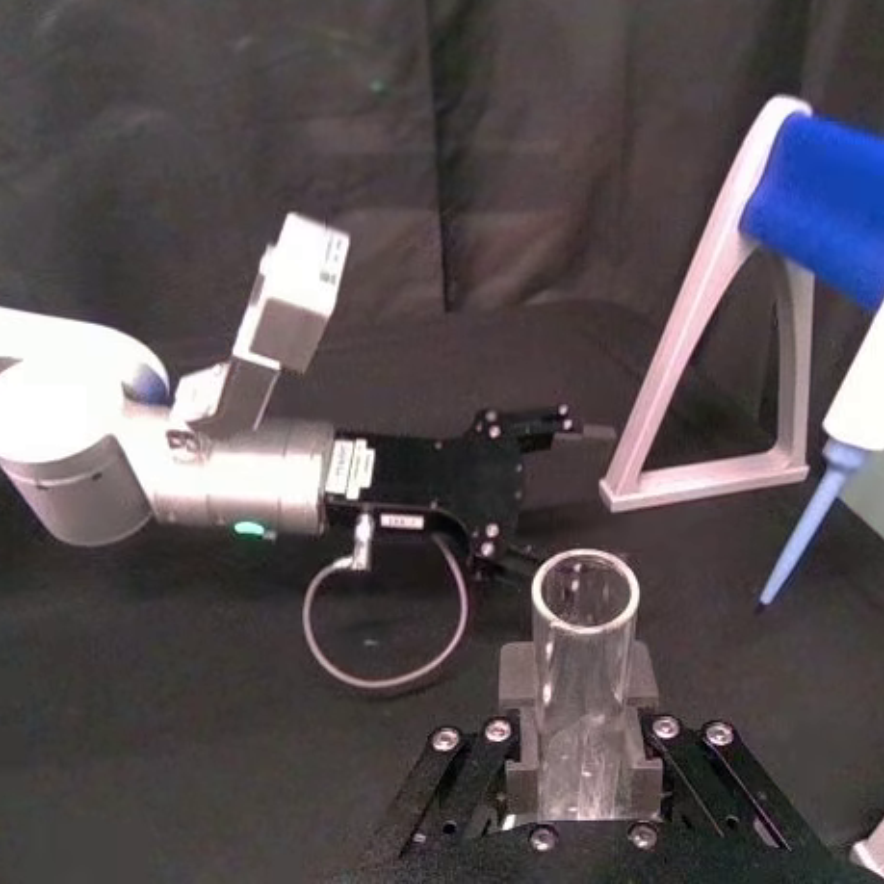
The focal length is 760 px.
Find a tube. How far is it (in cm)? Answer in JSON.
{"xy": [584, 594], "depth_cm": 14.2}
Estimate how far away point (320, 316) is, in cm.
26.1
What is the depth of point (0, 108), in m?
0.595
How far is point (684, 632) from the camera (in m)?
0.457
